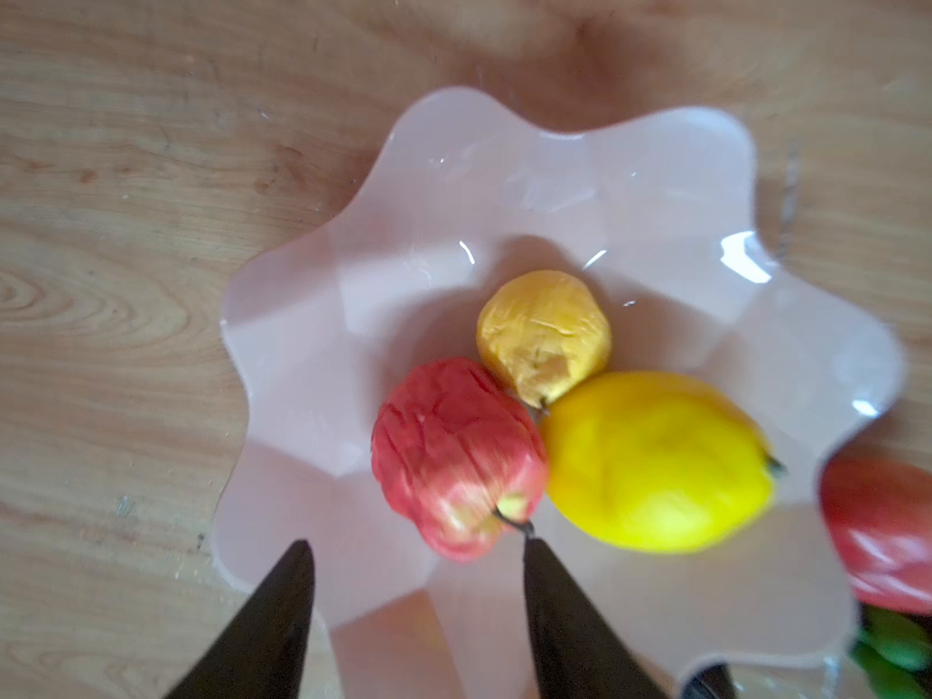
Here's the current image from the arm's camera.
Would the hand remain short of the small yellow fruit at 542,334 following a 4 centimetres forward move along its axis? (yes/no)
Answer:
Yes
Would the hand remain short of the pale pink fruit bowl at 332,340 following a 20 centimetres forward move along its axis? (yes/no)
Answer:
No
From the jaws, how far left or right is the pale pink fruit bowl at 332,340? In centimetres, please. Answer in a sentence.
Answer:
Lining my fingers up with the pale pink fruit bowl at 332,340 takes a sideways move of 3.7 centimetres left.
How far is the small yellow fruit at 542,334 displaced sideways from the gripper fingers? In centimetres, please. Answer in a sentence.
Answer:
The sideways correction needed to align the end effector with the small yellow fruit at 542,334 is 5.2 centimetres right.
